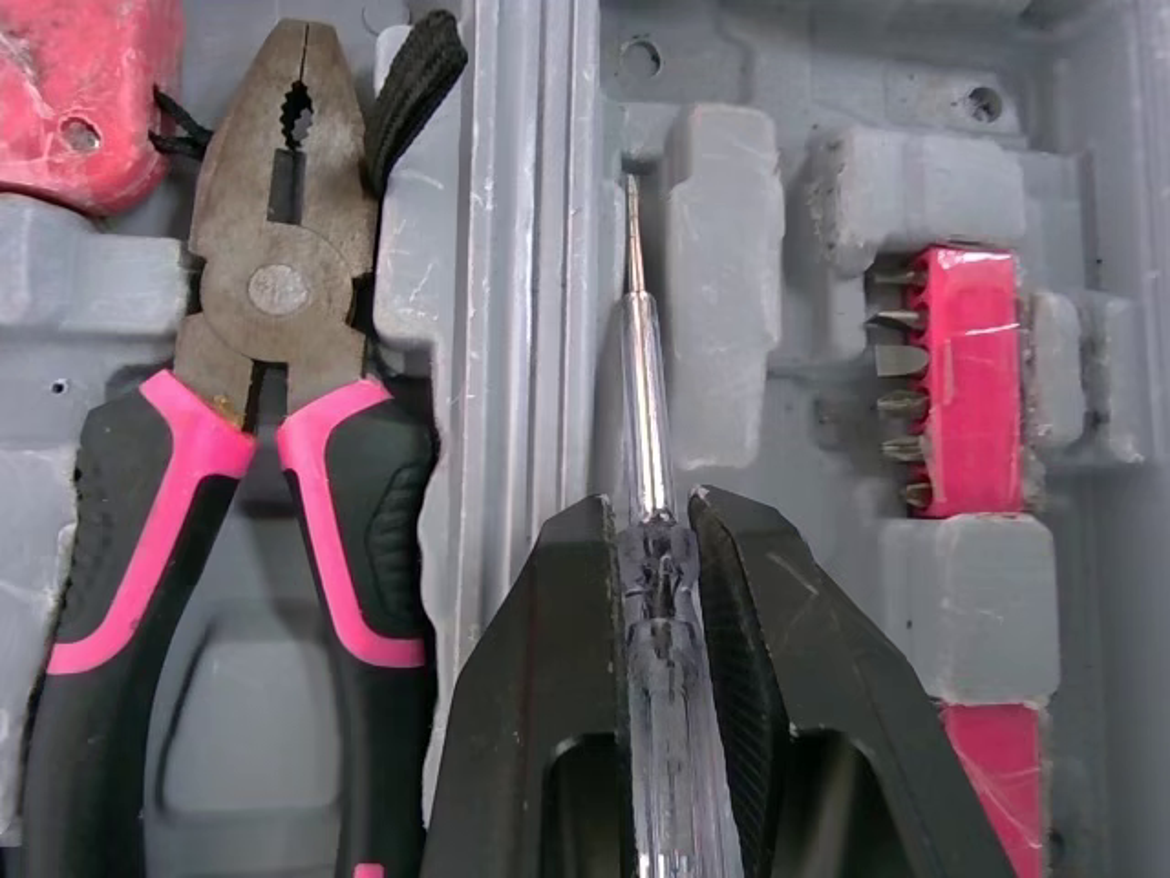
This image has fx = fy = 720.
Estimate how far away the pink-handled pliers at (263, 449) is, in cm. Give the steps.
Physical span ≈ 4.9 cm
Endpoints: (81, 449), (432, 449)
Span in pixels = 432 - 81 = 351 px
Distance = focal length × physical span / span in pixels = 720 × 4.9 / 351 = 10.1 cm
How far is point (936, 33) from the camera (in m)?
0.135
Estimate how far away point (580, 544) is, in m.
0.085
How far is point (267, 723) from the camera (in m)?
0.108
